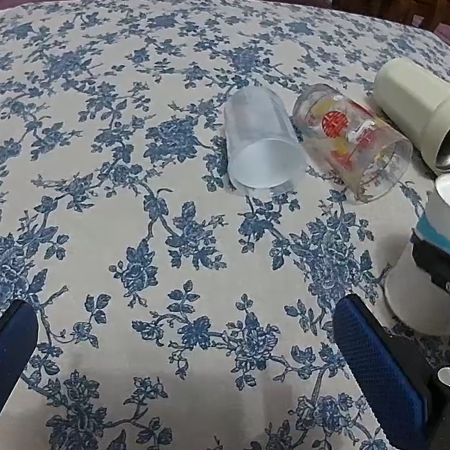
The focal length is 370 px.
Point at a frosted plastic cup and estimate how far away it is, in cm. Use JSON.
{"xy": [265, 153], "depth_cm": 26.8}
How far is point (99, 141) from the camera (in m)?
0.325
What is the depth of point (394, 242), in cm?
26.0
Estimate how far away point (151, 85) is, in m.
0.394
